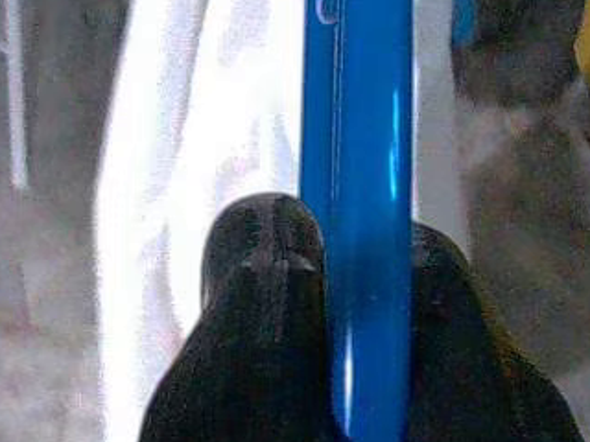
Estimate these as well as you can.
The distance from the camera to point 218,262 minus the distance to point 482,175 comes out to -36.0 in.
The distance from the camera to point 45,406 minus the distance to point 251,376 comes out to 29.7 in.
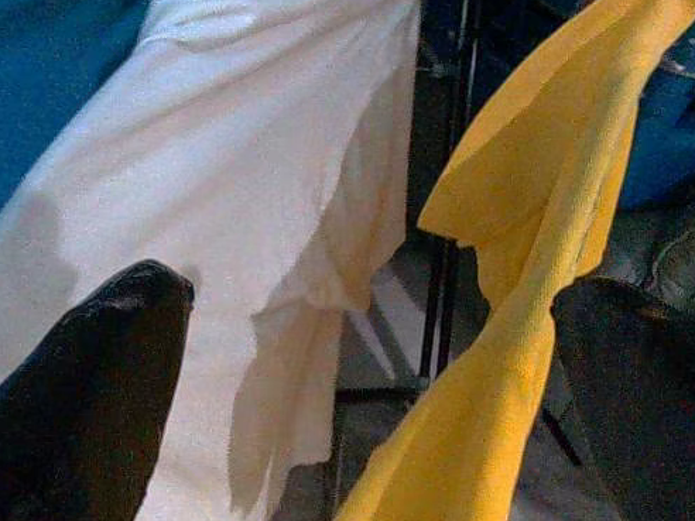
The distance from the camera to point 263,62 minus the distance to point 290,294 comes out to -3.4 in.
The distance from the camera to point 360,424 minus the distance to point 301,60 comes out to 24.1 in.
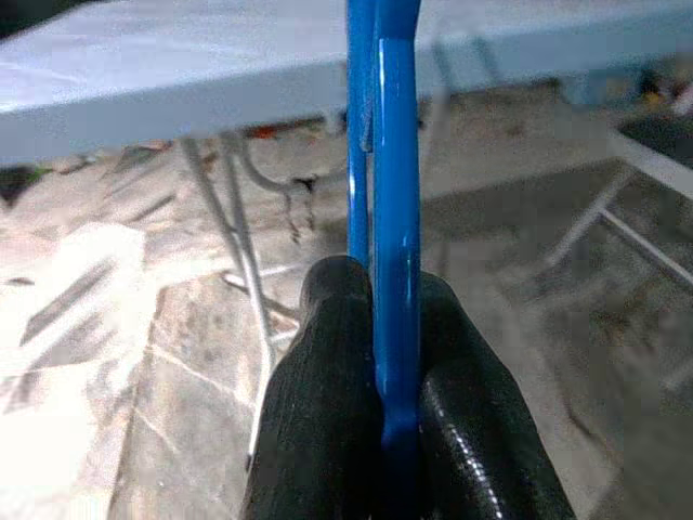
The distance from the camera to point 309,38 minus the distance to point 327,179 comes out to -18.6 in.
